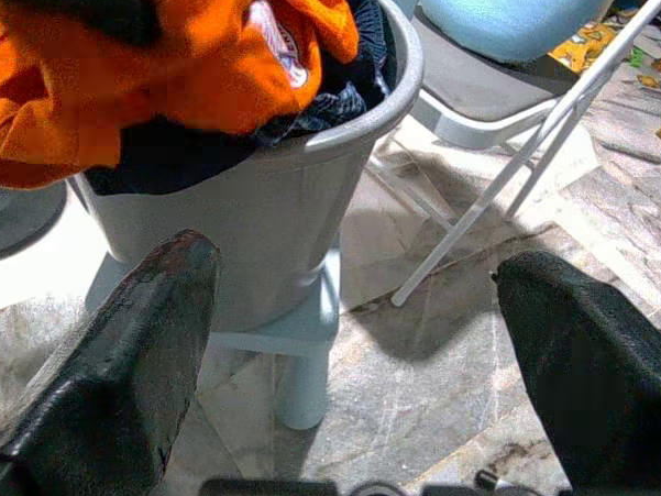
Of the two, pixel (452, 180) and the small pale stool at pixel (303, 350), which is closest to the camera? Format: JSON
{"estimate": "small pale stool at pixel (303, 350)"}
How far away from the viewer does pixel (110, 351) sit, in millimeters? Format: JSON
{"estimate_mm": 60}
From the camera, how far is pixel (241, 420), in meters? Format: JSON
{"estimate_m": 0.745}
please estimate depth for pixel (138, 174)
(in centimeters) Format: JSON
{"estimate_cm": 22.7}
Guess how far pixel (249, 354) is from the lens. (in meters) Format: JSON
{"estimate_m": 0.807}
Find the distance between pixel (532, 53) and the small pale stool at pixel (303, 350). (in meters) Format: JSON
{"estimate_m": 0.583}
